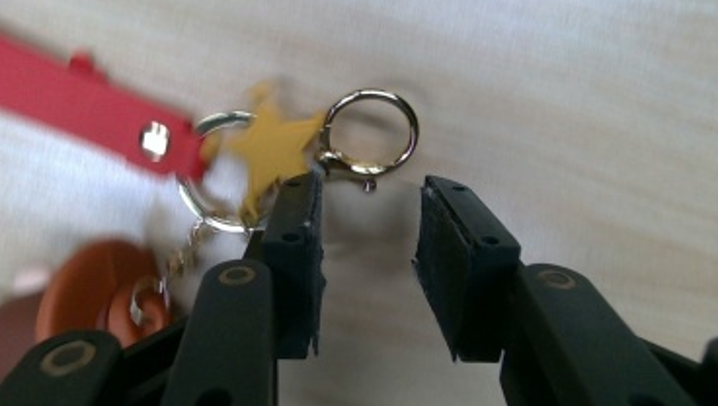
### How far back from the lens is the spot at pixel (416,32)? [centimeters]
10.5 cm

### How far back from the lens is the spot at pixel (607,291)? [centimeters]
12.8 cm

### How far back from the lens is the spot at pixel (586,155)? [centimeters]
11.6 cm

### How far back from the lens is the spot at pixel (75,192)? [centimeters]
10.9 cm

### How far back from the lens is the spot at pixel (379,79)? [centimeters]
10.8 cm

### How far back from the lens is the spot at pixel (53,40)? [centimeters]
9.9 cm

